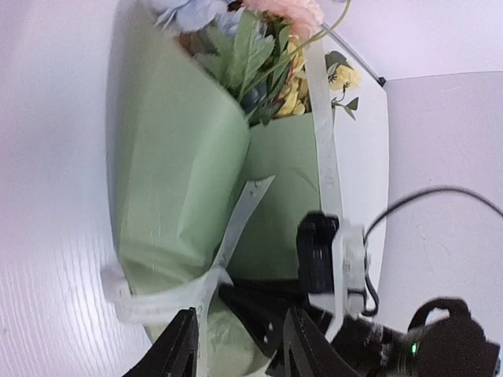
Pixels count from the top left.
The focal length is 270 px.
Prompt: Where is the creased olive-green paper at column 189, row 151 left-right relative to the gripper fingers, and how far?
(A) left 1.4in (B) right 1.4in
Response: A

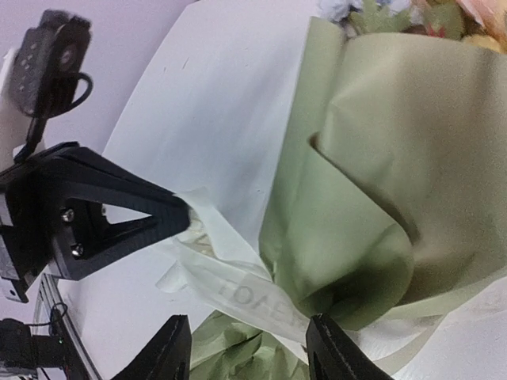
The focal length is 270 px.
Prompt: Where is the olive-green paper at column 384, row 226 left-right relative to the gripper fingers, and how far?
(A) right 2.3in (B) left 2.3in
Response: A

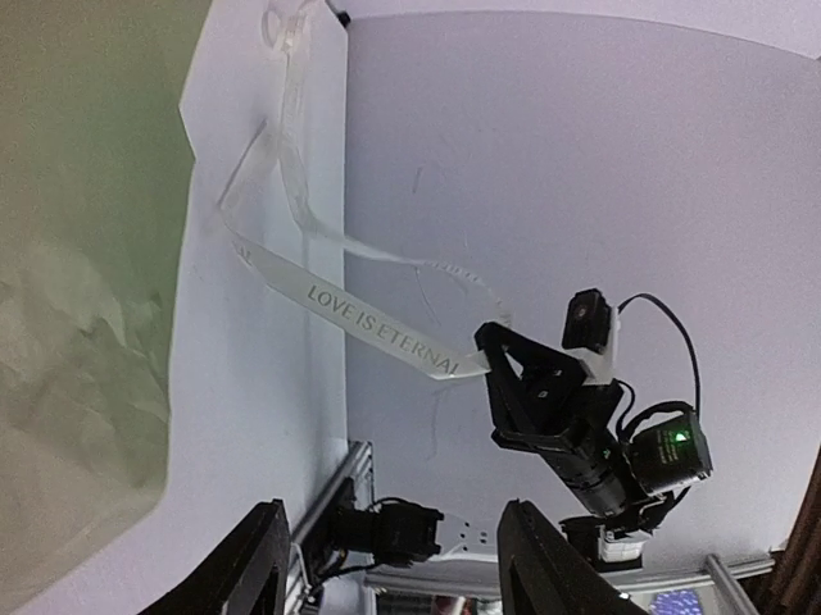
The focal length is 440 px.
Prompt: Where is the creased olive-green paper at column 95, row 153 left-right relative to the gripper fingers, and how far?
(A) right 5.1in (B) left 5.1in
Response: B

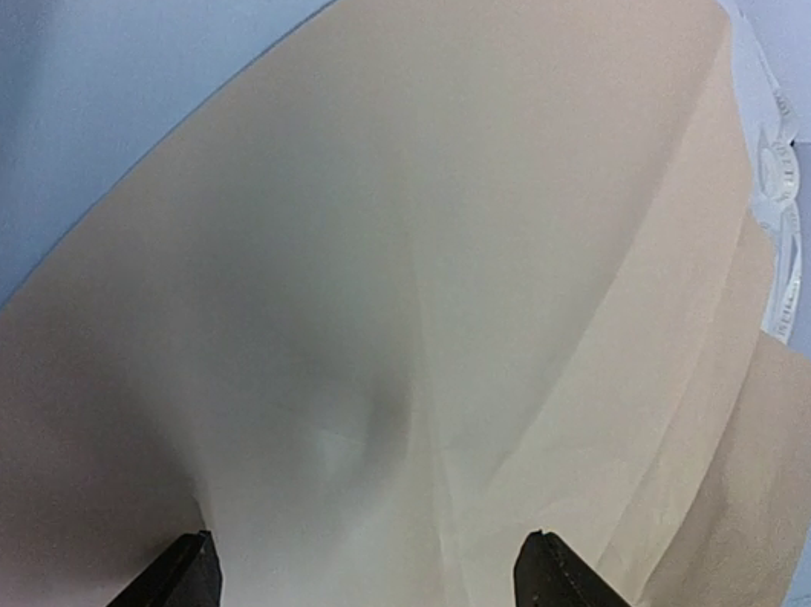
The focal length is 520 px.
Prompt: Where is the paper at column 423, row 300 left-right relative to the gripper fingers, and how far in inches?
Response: right 0.4in

